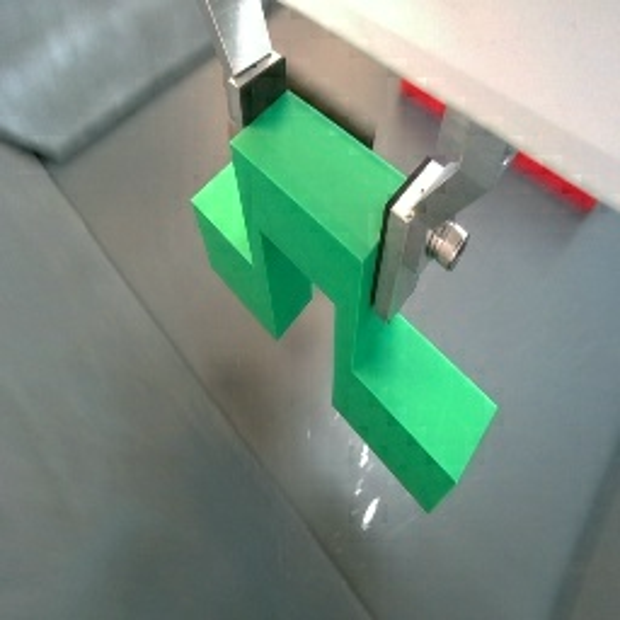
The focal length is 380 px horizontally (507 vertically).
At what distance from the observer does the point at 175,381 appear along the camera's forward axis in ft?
0.947

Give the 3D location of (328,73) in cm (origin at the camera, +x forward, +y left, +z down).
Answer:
(48.0, -3.2, -22.6)

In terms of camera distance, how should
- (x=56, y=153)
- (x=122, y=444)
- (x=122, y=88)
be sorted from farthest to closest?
1. (x=122, y=88)
2. (x=56, y=153)
3. (x=122, y=444)

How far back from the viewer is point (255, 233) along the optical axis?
0.160m

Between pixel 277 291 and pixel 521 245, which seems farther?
pixel 521 245

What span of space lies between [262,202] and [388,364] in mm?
72

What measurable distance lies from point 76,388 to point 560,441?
34.6cm

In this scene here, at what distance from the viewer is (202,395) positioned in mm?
294

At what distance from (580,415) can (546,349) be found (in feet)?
0.148

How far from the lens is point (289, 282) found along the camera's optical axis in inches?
7.86

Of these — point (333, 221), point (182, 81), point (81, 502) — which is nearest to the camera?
point (333, 221)

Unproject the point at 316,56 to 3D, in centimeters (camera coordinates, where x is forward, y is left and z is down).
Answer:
(49.5, -1.7, -25.0)

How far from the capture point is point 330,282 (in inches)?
5.23

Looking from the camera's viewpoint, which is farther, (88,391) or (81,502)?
(88,391)

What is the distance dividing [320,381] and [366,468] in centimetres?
6.3

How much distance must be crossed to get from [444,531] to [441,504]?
1.4cm

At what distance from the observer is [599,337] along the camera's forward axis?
0.320m

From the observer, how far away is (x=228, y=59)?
129mm

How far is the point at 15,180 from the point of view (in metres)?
0.366

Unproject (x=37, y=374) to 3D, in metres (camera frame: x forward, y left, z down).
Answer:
(0.229, 0.163, 0.030)

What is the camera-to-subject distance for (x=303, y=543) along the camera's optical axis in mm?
244

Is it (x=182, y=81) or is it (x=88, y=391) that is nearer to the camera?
(x=88, y=391)

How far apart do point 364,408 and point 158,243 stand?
281 millimetres
